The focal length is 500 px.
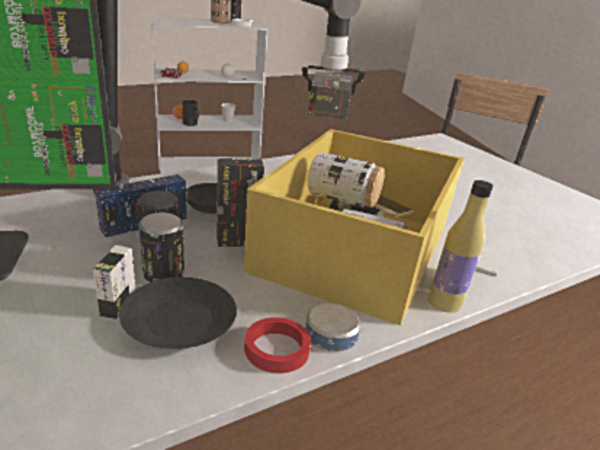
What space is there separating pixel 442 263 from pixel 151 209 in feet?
1.694

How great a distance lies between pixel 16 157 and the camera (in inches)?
32.06

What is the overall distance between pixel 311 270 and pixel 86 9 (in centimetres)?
52.7

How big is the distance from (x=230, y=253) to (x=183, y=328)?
247 mm

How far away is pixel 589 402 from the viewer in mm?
1840

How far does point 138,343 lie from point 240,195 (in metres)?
0.350

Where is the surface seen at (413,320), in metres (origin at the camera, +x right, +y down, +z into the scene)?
(0.192, 0.163, 0.857)

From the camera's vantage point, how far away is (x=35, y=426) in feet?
1.920

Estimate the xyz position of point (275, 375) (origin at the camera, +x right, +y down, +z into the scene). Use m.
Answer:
(-0.036, 0.217, 0.707)

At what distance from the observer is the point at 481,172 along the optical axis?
4.983ft

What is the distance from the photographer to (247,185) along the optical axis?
95.2 cm

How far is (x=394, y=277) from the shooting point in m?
0.808

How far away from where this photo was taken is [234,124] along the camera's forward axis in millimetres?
2722

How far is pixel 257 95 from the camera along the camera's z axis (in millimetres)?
2727

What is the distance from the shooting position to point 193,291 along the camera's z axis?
2.774 ft

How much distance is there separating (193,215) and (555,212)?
2.954 feet

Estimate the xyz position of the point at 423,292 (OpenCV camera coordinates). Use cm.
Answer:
(22.7, 12.6, 93.4)
